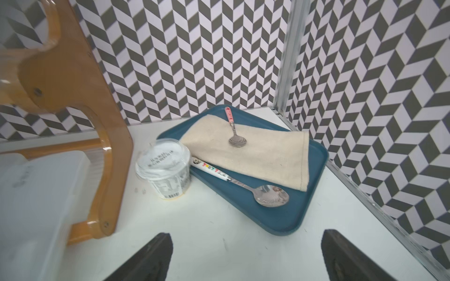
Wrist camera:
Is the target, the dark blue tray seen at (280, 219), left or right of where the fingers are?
The dark blue tray seen at (280, 219)? right.
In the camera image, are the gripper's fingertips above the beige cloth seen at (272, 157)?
No.
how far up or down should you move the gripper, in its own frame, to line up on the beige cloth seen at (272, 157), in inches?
The up/down move of the end effector in its own frame that lines it up with the beige cloth seen at (272, 157) is 2.5 inches down.
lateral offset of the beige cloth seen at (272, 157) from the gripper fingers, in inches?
It's 2.8 inches right.
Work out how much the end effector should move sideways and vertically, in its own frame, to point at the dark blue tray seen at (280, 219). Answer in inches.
The sideways and vertical offset from the gripper's axis to the dark blue tray seen at (280, 219) is 2.5 inches right and 3.8 inches down.
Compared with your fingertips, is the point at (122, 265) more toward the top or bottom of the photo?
The point at (122, 265) is closer to the bottom edge than the fingertips.
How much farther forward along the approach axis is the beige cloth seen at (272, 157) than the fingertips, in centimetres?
The beige cloth seen at (272, 157) is 18.9 centimetres ahead.
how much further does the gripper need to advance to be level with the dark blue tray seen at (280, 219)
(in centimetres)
Something like 9.1 centimetres.
